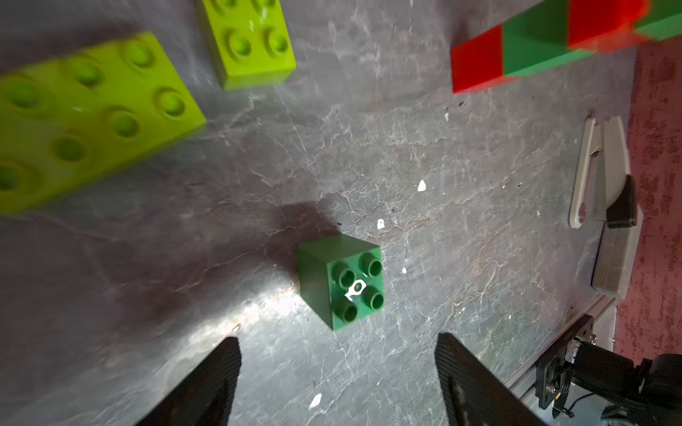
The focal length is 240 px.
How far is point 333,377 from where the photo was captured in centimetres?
16.0

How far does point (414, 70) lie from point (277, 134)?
0.379 ft

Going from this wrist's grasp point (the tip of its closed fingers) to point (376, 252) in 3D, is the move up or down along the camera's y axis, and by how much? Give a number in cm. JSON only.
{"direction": "up", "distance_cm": 3.1}

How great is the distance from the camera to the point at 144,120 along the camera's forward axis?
84mm

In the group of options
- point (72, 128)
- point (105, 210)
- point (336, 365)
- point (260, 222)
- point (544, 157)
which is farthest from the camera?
point (544, 157)

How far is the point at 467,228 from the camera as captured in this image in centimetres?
22.5

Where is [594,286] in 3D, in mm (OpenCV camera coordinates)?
(468, 130, 437)

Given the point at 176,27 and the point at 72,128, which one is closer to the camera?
the point at 72,128

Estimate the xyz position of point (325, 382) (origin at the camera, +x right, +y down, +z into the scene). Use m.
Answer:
(-0.008, 0.106, 0.157)

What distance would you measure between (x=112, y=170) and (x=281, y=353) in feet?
0.382

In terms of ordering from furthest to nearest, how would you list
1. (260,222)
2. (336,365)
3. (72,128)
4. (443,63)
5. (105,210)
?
(443,63)
(336,365)
(260,222)
(105,210)
(72,128)

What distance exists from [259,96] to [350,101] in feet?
0.183

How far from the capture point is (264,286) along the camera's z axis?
0.430ft

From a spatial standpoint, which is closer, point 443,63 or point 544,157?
point 443,63

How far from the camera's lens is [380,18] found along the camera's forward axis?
6.14 inches

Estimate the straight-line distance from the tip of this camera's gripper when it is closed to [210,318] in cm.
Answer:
6.7

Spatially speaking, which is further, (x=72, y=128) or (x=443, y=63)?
(x=443, y=63)

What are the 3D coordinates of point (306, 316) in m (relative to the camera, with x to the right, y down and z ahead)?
(-0.019, 0.060, 0.146)

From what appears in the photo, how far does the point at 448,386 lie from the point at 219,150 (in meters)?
0.133

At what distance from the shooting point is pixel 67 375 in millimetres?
93

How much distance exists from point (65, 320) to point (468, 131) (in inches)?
10.79

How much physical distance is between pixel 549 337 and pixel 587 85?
1.154 feet

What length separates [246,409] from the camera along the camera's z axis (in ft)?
0.431

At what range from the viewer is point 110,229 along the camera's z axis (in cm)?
9.7

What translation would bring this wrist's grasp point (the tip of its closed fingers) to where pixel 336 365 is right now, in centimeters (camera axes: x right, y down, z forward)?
(-0.1, 4.7, 6.5)

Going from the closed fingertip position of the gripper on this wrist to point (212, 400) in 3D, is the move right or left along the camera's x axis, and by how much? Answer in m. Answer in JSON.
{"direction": "left", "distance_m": 0.040}

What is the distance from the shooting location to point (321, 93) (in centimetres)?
13.9
